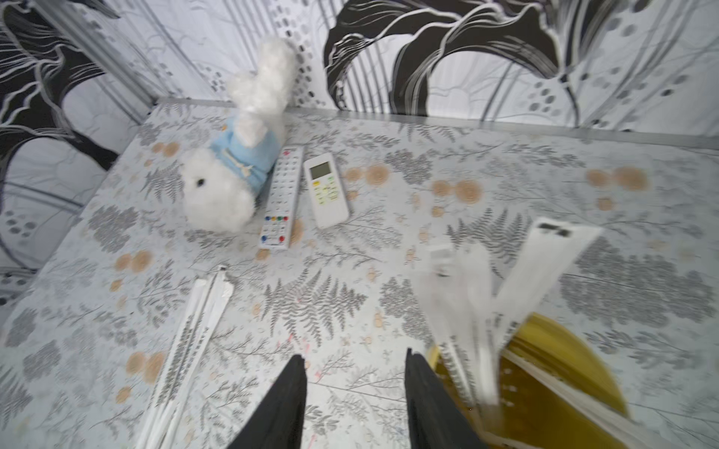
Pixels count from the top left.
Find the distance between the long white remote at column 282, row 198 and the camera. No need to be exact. 17 inches.
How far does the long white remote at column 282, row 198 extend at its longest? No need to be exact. 7 inches.
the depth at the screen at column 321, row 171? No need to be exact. 17 inches.
